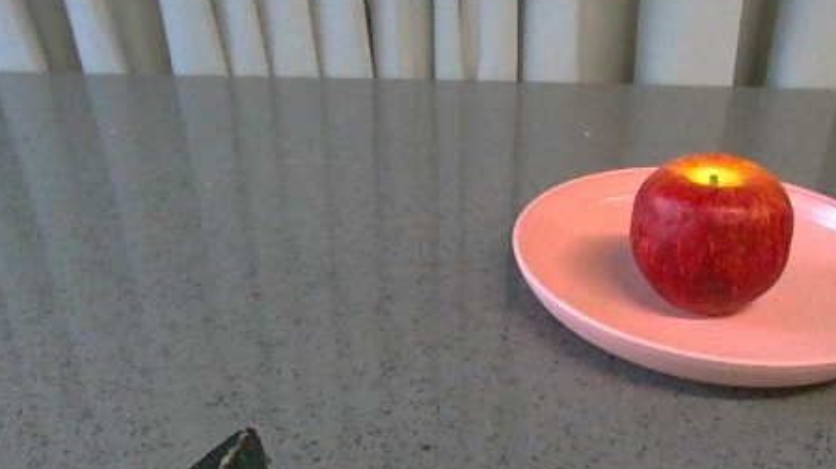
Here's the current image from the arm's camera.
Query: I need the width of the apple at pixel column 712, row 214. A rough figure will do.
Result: ~7cm
